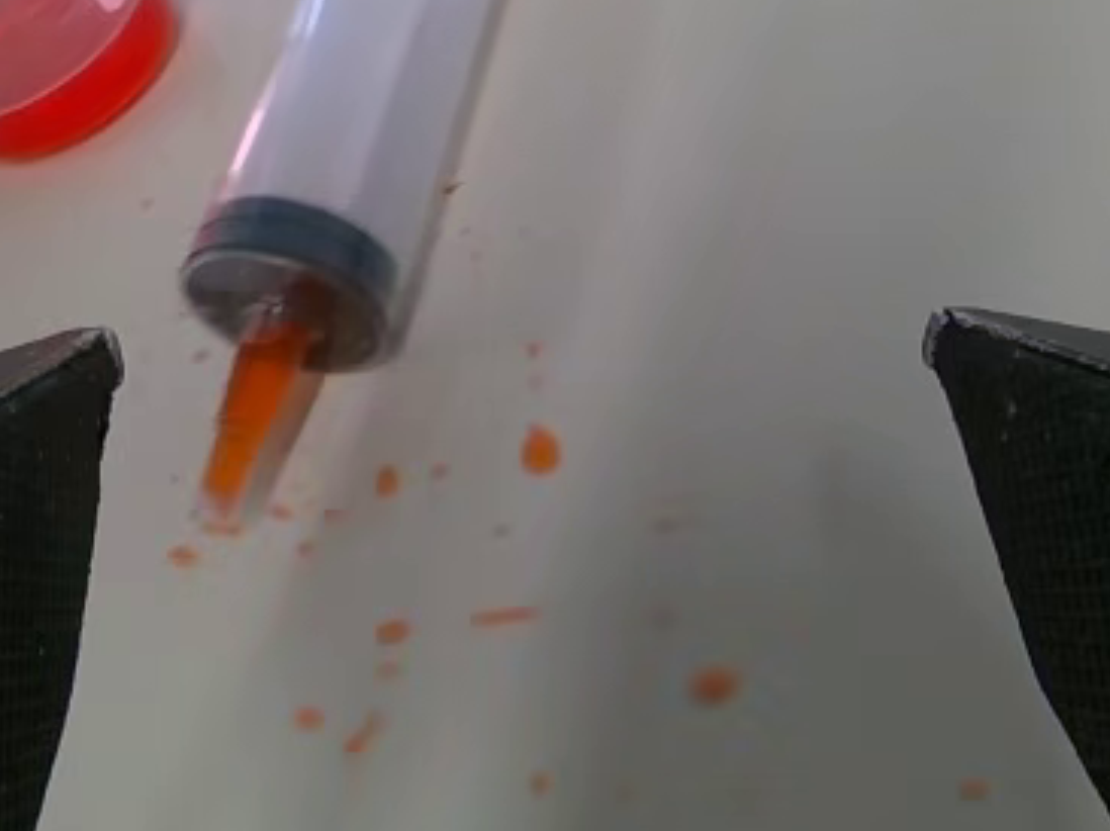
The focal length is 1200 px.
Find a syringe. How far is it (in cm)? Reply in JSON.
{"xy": [310, 247], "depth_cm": 19.4}
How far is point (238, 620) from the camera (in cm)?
18.5
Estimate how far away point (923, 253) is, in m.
0.18
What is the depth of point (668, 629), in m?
0.16
